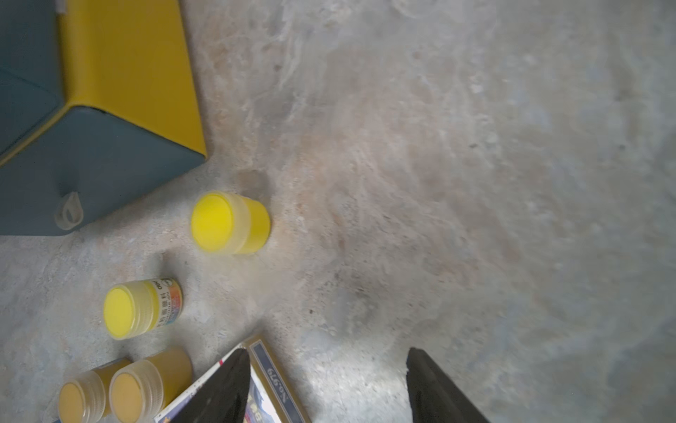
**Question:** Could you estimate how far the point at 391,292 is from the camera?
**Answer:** 12.8 centimetres.

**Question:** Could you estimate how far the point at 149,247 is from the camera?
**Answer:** 19.4 centimetres.

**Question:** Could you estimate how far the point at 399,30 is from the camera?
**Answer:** 13.4 centimetres.

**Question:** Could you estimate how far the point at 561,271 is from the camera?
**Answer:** 10.4 centimetres.

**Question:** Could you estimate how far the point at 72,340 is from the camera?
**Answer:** 22.5 centimetres.

